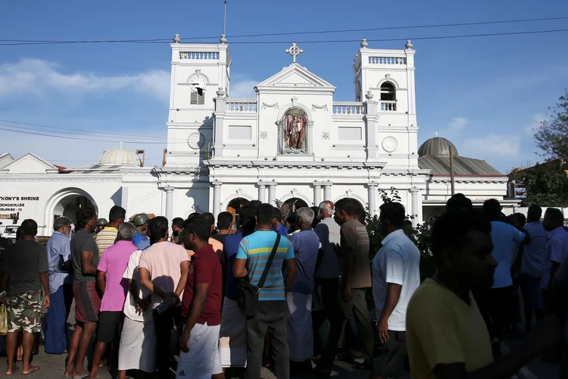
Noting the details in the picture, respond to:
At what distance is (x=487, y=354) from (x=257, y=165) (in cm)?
2425

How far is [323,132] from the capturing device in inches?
1063

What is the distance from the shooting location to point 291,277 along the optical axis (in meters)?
5.18

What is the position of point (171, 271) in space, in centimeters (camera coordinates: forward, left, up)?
(533, 140, -102)

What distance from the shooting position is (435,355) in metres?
1.85

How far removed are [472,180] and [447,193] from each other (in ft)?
7.04

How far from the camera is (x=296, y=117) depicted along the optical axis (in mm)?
26688

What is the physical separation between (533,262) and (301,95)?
21.2 m

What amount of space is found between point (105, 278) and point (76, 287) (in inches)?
22.4

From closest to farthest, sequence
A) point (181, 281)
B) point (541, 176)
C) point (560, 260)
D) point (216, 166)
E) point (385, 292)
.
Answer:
1. point (385, 292)
2. point (181, 281)
3. point (560, 260)
4. point (216, 166)
5. point (541, 176)

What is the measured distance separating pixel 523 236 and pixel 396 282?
2.90m

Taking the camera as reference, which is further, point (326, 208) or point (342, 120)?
point (342, 120)

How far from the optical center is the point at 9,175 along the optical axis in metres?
30.2

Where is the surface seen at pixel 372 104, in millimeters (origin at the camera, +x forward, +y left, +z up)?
(27531, -5713, 5470)

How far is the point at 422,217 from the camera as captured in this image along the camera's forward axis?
1194 inches

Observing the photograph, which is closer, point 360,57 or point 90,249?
point 90,249

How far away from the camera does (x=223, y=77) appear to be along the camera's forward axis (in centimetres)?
2964

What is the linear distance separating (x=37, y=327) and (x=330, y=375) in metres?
4.12

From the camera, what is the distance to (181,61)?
96.0 feet

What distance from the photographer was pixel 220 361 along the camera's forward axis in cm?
507

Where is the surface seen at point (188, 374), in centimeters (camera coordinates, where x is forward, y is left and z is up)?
(451, 101, -194)

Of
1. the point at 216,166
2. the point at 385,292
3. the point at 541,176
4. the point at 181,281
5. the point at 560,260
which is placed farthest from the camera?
the point at 541,176

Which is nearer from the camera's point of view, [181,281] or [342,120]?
[181,281]
